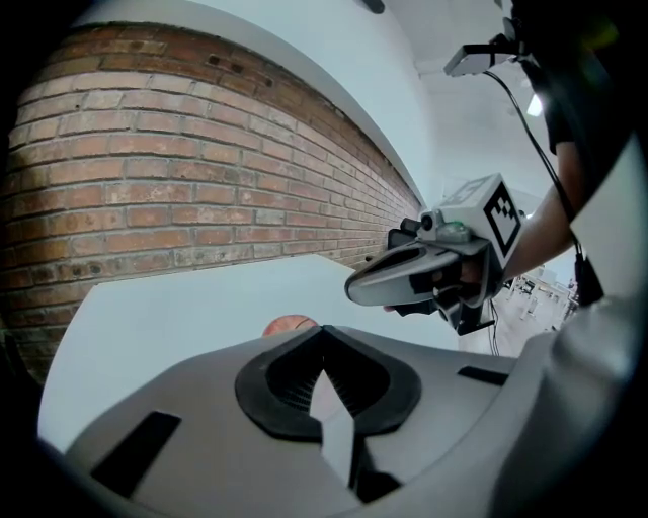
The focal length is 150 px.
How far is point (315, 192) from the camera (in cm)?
61.7
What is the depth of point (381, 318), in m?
0.328
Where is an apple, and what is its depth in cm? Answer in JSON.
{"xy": [289, 325], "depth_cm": 15.9}
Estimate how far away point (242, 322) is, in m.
0.245
